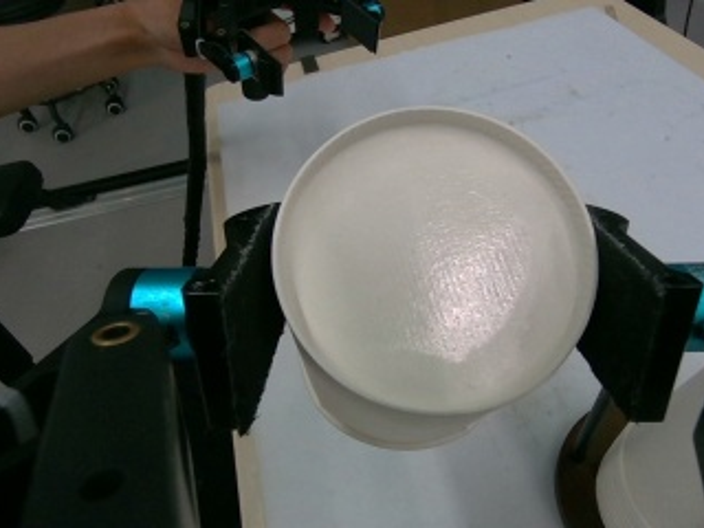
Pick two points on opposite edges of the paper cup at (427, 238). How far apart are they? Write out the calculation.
True span ≈ 6.2 cm
Endpoints: (384, 116), (487, 410)
Apparent span = sqrt((487 - 384)^2 + (410 - 116)^2) = 312 px
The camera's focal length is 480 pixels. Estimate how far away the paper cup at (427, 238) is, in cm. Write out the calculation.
Distance = focal length * true span / apparent span = 480 * 6.2 / 312 = 9.5 cm
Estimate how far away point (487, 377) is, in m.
0.087
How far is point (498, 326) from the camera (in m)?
0.091
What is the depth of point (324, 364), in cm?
8.6
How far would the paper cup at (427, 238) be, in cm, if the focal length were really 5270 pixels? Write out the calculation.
Distance = focal length * true span / apparent span = 5270 * 6.2 / 312 = 104.7 cm
